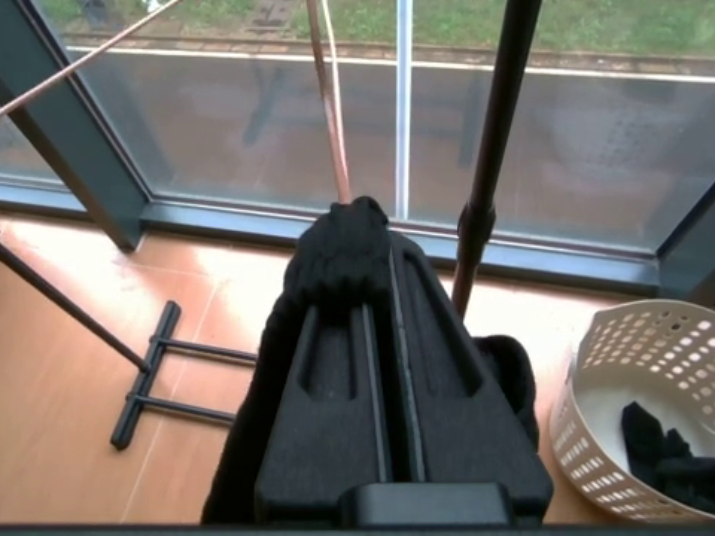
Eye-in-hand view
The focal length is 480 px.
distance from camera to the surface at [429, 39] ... 0.88 meters.
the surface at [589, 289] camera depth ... 1.33 meters.
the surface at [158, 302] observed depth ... 1.36 meters.
